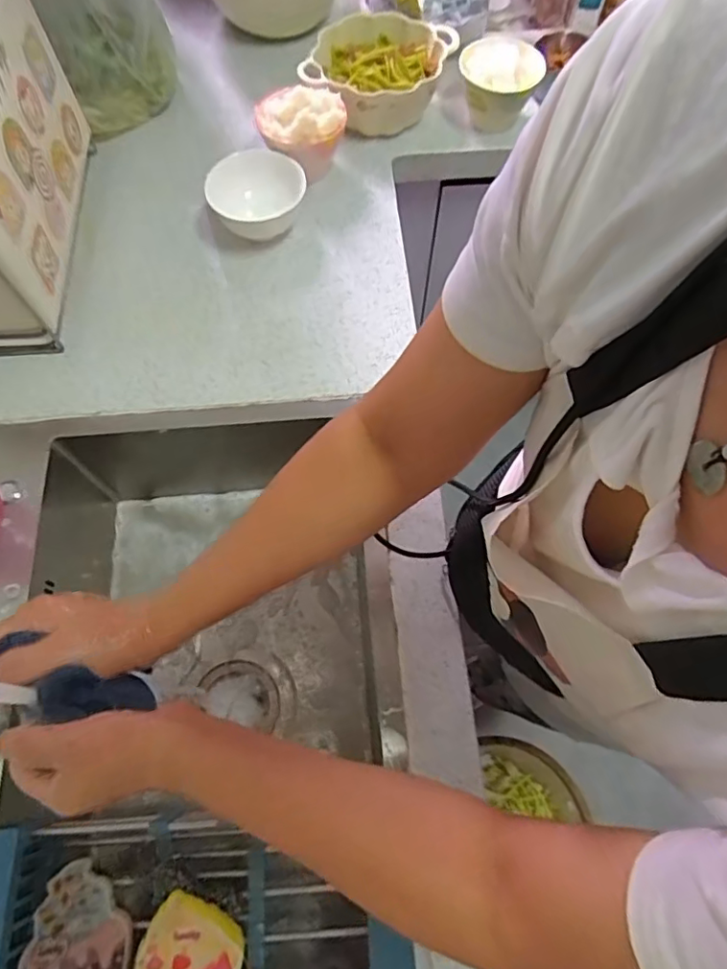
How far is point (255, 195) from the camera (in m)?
0.722
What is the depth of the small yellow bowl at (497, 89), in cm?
85.0
